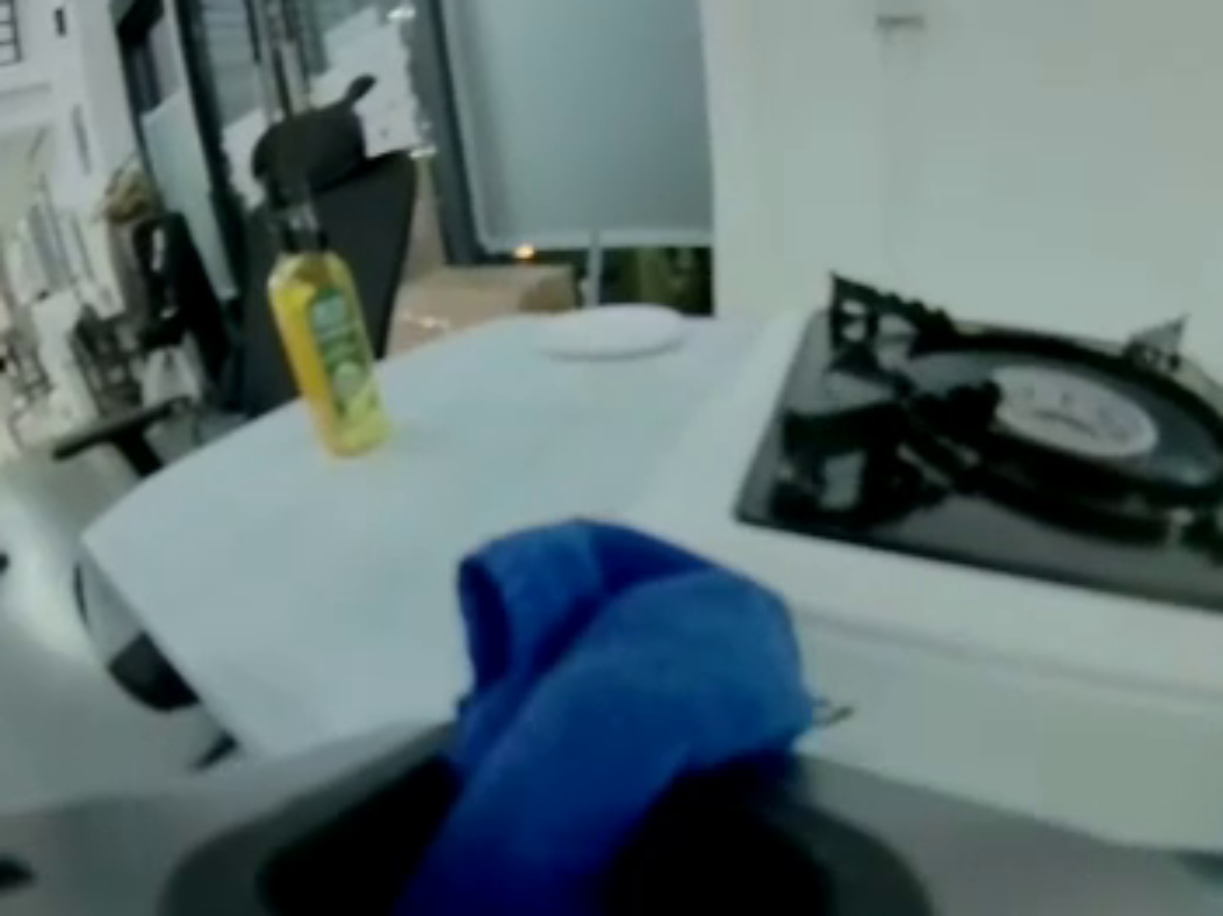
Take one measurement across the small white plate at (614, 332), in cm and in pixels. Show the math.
Actual span ≈ 15.8 cm
Opposite edges: (541, 330), (681, 330)
Span in the image = 681 - 541 = 140 px
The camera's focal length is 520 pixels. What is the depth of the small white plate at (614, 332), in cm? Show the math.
Depth = focal length · actual span / span in the image = 520 · 15.8 / 140 = 58.7 cm
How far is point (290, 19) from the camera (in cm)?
167.4
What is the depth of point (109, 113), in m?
2.456
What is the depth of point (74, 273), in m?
2.966
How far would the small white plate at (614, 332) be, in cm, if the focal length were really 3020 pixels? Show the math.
Depth = focal length · actual span / span in the image = 3020 · 15.8 / 140 = 340.8 cm
